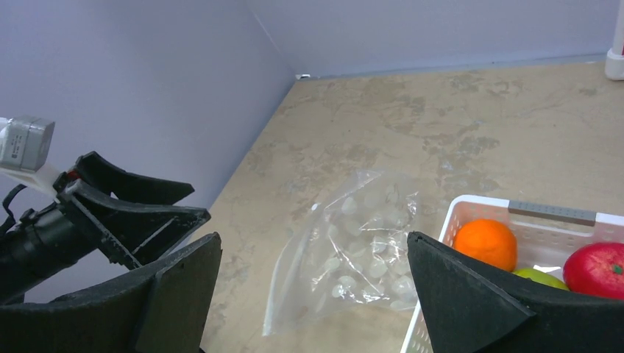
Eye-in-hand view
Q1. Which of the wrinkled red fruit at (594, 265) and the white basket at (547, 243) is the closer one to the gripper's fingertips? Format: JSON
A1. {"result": "wrinkled red fruit"}

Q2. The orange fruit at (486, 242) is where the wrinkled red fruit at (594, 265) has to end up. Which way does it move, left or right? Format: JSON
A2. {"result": "left"}

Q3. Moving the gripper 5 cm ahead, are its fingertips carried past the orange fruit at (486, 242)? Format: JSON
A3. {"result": false}

